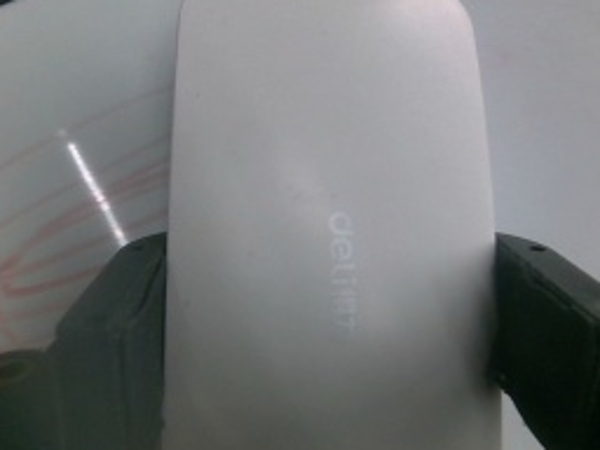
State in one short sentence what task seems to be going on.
A gripper seems to be wiping red marks off a whiteboard with an eraser.

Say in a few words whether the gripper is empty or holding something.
Holding something

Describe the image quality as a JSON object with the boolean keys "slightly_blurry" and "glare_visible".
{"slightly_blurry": true, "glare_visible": true}

Need depth of the white eraser at 326,226 from the camera. Answer in cm. Digits only.
8.9

